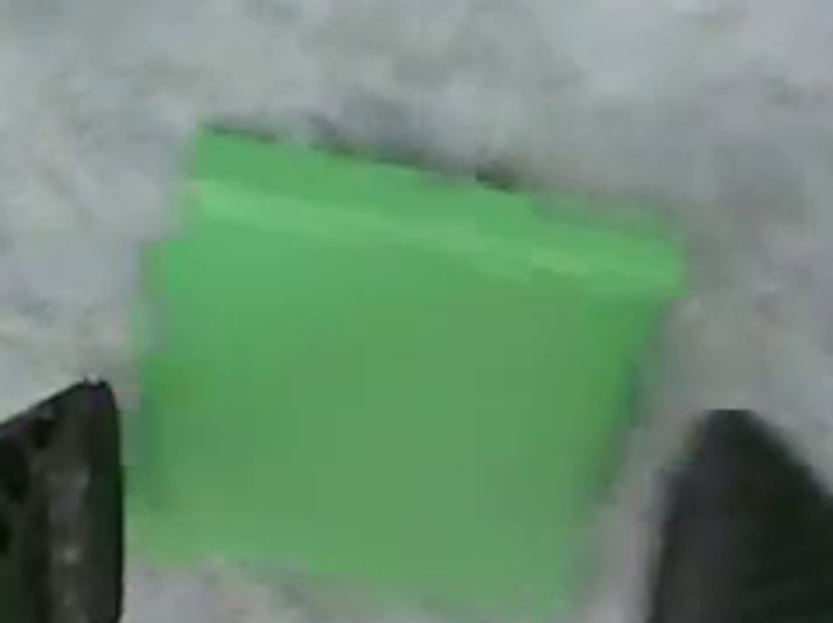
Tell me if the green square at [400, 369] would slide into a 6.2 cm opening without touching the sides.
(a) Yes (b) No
a

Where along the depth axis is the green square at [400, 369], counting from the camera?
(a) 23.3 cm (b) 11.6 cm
b

